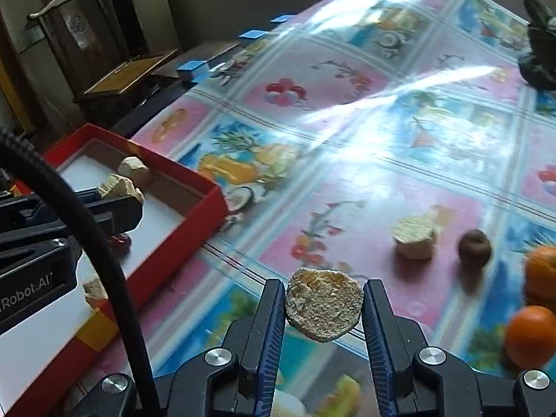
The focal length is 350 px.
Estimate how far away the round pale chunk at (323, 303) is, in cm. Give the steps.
True span ≈ 2.5 cm
Edge pixels: (320, 342), (327, 270)
Apparent span = √((327 − 320)² + (342 − 270)²) = 72 px
Distance = focal length × true span ÷ apparent span = 350 × 2.5 ÷ 72 = 12.2 cm
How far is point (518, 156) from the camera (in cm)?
27.4
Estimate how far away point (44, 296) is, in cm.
8.7
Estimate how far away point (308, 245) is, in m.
0.239
